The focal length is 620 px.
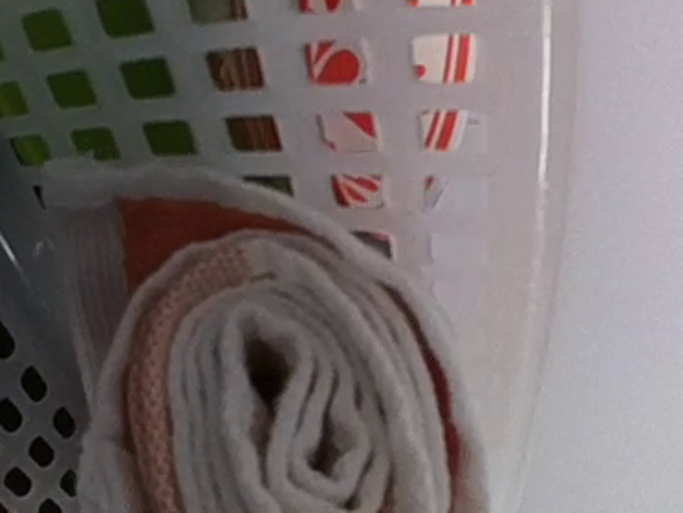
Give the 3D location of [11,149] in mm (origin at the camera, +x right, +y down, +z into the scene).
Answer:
(-64, -21, 106)

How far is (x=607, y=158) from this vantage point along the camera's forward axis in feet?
0.979

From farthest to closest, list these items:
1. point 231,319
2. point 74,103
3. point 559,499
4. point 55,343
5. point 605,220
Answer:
point 559,499, point 605,220, point 55,343, point 74,103, point 231,319

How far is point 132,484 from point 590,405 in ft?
1.256

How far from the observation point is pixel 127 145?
0.097 m

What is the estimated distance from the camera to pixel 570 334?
365 millimetres

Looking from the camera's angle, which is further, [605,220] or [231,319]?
[605,220]

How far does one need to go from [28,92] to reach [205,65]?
0.035m

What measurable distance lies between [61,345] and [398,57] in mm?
99

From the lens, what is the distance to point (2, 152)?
0.344ft

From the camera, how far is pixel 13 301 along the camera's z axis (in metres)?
0.115

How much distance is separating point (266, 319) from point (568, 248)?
0.971 ft

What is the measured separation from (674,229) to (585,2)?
13.0 centimetres

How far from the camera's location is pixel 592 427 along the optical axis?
0.397 meters

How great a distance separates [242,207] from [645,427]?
0.393m

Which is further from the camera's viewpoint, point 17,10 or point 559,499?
point 559,499

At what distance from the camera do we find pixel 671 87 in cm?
26.5

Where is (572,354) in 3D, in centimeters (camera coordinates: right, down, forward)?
(14.8, 6.2, 37.3)

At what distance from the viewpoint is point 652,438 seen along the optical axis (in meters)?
0.383

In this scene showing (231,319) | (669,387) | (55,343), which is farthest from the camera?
(669,387)

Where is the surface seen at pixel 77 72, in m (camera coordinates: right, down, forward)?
(-0.042, -0.030, 0.089)

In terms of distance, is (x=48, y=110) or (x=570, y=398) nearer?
(x=48, y=110)

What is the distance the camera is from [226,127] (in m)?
0.092
